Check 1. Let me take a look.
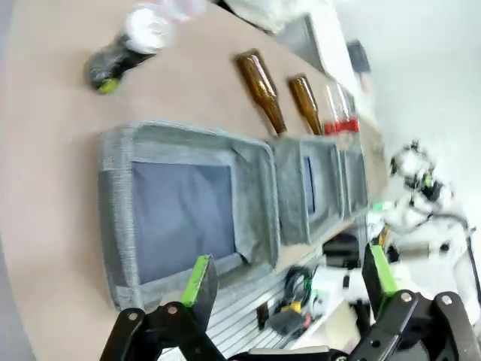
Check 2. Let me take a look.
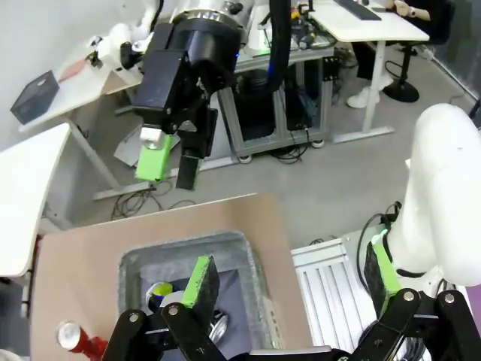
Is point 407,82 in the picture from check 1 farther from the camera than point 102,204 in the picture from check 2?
Yes
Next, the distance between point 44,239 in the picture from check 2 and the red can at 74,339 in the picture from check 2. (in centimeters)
37.6 centimeters
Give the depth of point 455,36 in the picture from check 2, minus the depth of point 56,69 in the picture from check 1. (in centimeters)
158.7 centimeters
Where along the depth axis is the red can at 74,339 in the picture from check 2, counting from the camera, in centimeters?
30.3 centimeters
